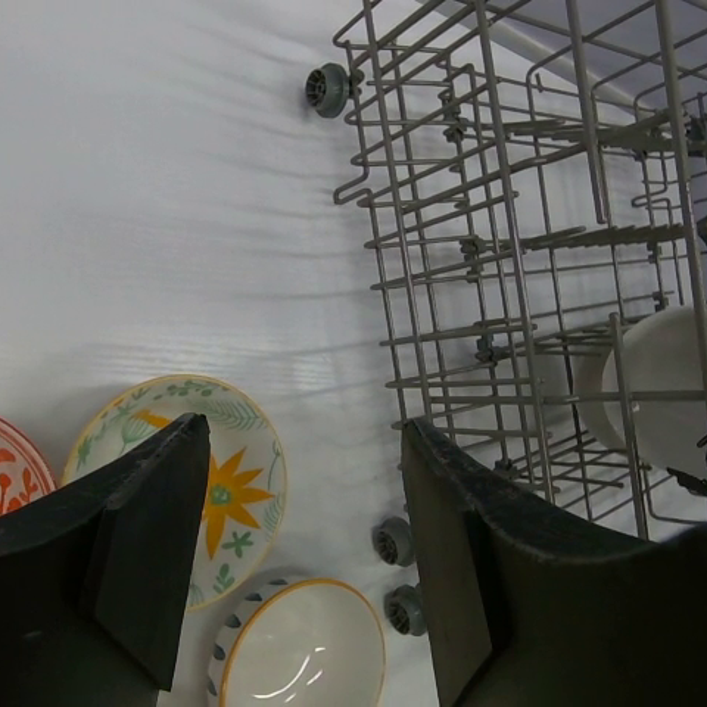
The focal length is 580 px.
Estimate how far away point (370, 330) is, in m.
0.44
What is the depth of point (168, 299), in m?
0.35
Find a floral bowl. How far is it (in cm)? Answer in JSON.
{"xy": [245, 504], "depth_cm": 33.4}
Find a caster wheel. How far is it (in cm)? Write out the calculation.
Position in the image: (327, 84)
Edges: (305, 90), (351, 90)
Size in pixels = 351 - 305 = 46 px
Real size ≈ 3.3 cm
Depth = focal length × real size / size in pixels = 580 × 3.3 / 46 = 41.6 cm
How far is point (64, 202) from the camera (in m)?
0.32
